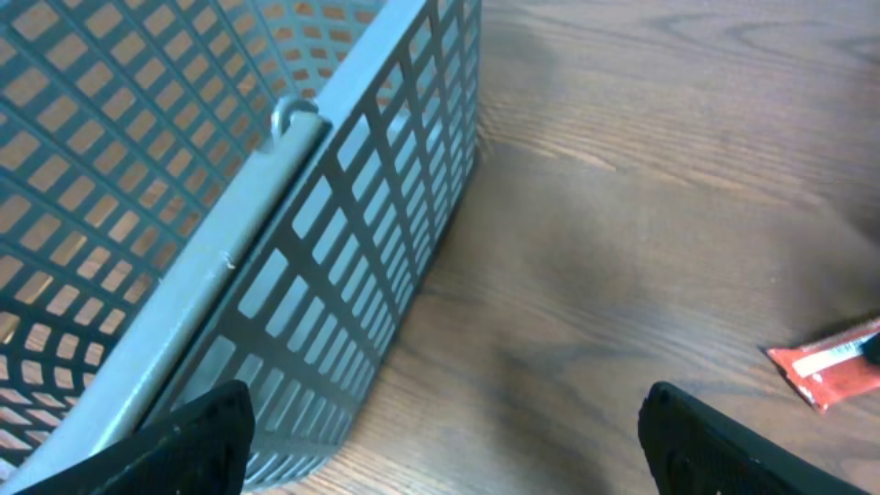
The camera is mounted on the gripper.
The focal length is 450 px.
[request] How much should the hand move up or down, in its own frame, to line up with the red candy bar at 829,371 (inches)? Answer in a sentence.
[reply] The TCP, moving up or down in the end effector's frame to center on the red candy bar at 829,371, needs to go 6 in down.
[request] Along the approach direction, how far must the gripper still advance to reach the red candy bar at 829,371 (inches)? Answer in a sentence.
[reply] Along the tool axis, the red candy bar at 829,371 sits beyond the tool tip by 7 in.
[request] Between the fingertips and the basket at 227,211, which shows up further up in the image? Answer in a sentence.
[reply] The basket at 227,211 is further up in the image.
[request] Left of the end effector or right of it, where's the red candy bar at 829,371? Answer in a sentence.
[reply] To reach the red candy bar at 829,371, the hand has to go right.
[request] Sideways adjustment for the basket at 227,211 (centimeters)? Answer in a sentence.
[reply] The TCP must translate sideways to align with the basket at 227,211, by 6 cm to the left.
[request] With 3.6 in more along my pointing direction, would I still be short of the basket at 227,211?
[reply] No
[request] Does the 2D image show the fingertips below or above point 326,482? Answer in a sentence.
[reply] The fingertips appear above point 326,482 in the 2D image.
